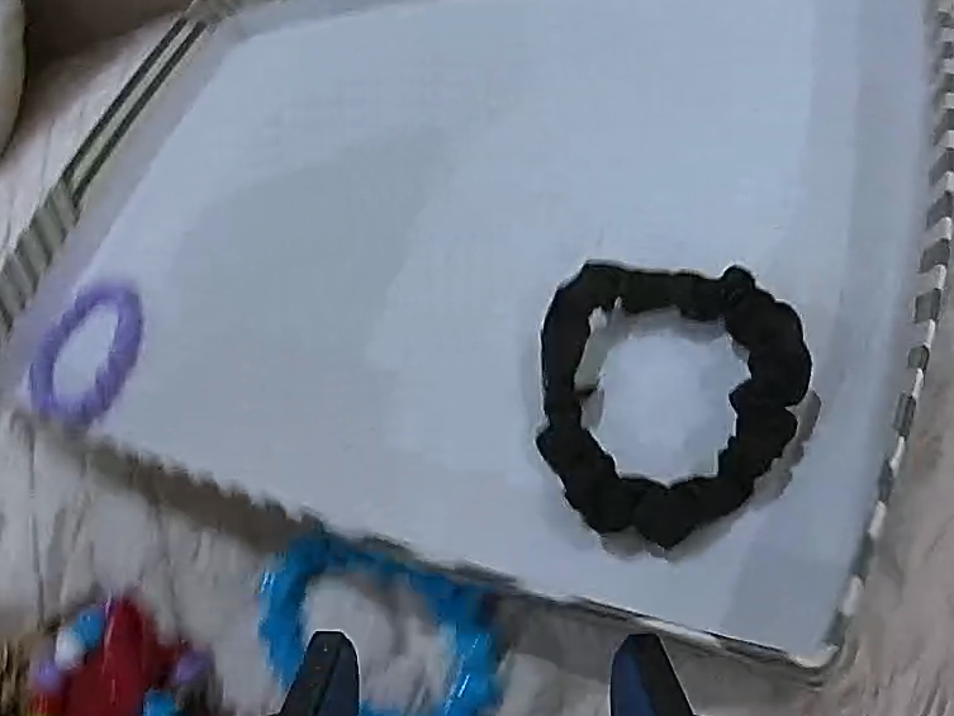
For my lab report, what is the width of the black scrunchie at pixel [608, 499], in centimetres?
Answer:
5.5 centimetres.
